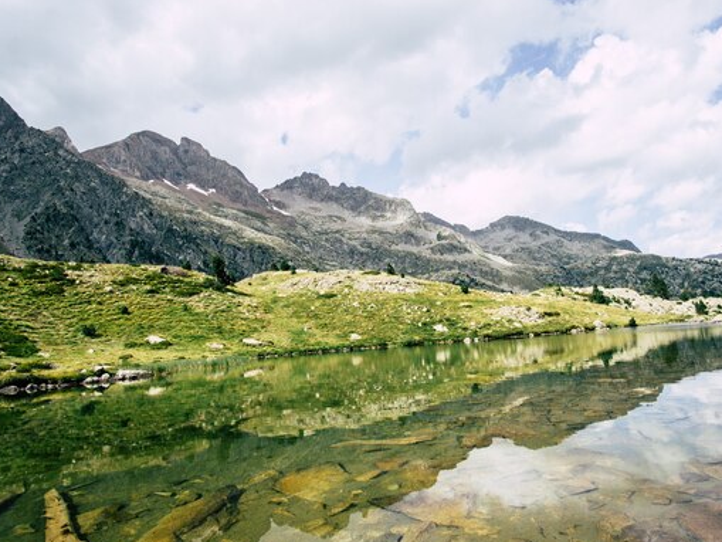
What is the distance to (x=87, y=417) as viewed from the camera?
30.2 meters

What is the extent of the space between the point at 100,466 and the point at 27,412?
20936mm

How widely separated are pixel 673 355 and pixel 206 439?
140 feet

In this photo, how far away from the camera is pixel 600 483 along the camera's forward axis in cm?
1228

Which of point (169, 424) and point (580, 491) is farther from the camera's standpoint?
point (169, 424)

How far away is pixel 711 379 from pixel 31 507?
112ft

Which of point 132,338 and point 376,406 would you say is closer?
point 376,406

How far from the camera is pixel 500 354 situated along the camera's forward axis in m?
56.4

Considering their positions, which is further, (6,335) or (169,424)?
(6,335)

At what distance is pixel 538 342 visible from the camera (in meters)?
72.6

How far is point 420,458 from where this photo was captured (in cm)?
1616

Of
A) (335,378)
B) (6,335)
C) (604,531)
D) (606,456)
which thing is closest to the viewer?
(604,531)

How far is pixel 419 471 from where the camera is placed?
14.8 m

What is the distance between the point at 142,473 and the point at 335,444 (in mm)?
7097

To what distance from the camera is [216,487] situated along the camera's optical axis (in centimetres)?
1505

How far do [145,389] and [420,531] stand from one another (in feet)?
128

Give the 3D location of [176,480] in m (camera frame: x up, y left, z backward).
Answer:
(-7.10, 6.22, -16.21)

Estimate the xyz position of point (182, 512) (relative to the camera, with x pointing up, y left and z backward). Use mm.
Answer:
(-6652, 4887, -13142)

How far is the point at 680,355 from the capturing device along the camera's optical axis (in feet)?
142

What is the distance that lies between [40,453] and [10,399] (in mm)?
26809

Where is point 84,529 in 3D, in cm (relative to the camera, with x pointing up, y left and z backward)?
(-667, 710, -1240)

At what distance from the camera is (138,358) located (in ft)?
209

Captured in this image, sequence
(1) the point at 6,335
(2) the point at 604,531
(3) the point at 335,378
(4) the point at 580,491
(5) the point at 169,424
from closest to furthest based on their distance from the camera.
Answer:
(2) the point at 604,531 → (4) the point at 580,491 → (5) the point at 169,424 → (3) the point at 335,378 → (1) the point at 6,335
